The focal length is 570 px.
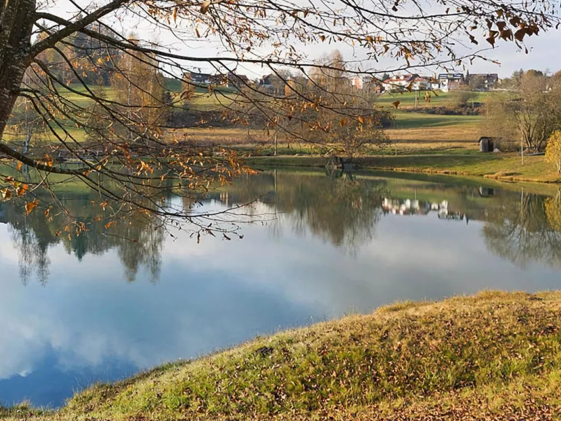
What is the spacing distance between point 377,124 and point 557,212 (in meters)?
32.8

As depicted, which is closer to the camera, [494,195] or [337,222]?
[337,222]

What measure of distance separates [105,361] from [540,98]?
52318 millimetres

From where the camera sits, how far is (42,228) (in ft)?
98.0

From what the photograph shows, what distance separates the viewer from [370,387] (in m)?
9.30

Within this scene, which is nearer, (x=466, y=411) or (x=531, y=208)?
(x=466, y=411)

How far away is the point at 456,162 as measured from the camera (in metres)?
59.2

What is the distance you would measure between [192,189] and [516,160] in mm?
54758

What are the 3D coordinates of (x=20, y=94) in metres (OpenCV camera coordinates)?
(-2.20, -0.98, 4.97)

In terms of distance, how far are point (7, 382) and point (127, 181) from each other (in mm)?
9013

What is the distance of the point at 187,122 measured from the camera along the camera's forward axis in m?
9.14

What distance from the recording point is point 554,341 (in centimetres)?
991

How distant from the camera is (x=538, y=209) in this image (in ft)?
116

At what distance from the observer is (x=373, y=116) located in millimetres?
4855

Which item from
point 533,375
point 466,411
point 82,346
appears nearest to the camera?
point 466,411

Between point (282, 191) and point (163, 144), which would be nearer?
point (163, 144)

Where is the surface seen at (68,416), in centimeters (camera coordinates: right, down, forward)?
(-341, 334, 926)

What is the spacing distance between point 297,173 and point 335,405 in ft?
158

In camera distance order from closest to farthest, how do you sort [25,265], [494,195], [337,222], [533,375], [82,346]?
1. [533,375]
2. [82,346]
3. [25,265]
4. [337,222]
5. [494,195]

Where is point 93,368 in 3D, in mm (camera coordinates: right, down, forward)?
(-4321, 3664, 13282)

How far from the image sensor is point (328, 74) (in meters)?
4.86

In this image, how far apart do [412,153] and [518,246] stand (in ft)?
132

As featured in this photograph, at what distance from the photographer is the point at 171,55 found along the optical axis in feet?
15.8
